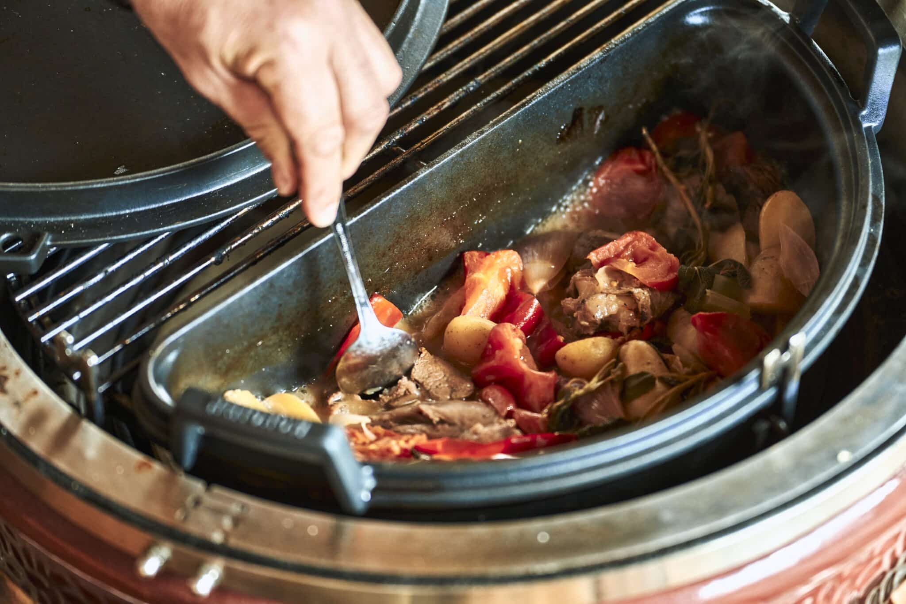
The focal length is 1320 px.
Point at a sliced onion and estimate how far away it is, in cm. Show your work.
Pixel: (797, 261)
Edges: (784, 224), (808, 293)
Size in the image = √((808 - 784)² + (293 - 224)²) = 73 px
Physical size ≈ 4.1 cm
Depth = focal length · physical size / size in the image = 1320 · 4.1 / 73 = 74.1 cm
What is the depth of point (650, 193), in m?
0.842
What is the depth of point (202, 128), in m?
0.773
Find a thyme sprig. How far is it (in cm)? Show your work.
Pixel: (689, 204)
Edges: (643, 126), (705, 258)
Size in the image = √((705 - 643)² + (258 - 126)²) = 146 px
Physical size ≈ 8.8 cm
Depth = focal length · physical size / size in the image = 1320 · 8.8 / 146 = 79.6 cm
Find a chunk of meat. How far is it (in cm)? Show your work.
Pixel: (447, 420)
Edges: (371, 417), (515, 424)
Size in the image = √((515 - 371)² + (424 - 417)²) = 144 px
Physical size ≈ 7.5 cm
Depth = focal length · physical size / size in the image = 1320 · 7.5 / 144 = 68.8 cm
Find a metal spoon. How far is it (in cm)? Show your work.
Pixel: (373, 337)
Edges: (341, 197), (381, 386)
Size in the image = √((381 - 341)² + (386 - 197)²) = 193 px
Physical size ≈ 10.8 cm
Depth = focal length · physical size / size in the image = 1320 · 10.8 / 193 = 73.9 cm
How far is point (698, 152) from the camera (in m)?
0.848
